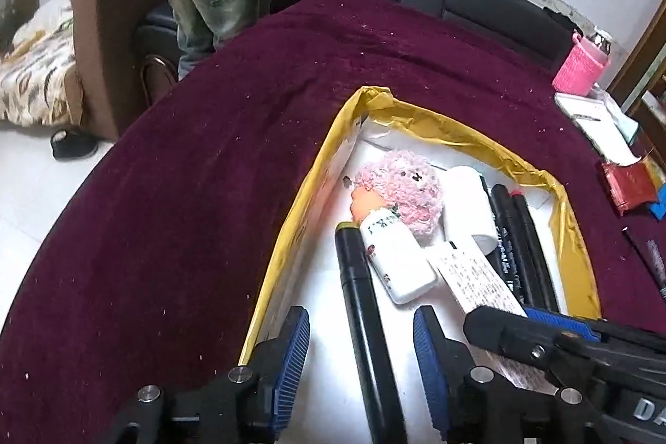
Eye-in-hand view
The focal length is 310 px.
Would you say the orange-capped white bottle is wider than 0.05 m? Answer: no
Straight-line distance, the pink sleeve at pixel (582, 65) to the tube at pixel (479, 284) (m)? Roughly is fine. Just the number. Answer: 0.60
Of the black marker and the orange-capped white bottle, which sits deeper in the scene? Answer: orange-capped white bottle
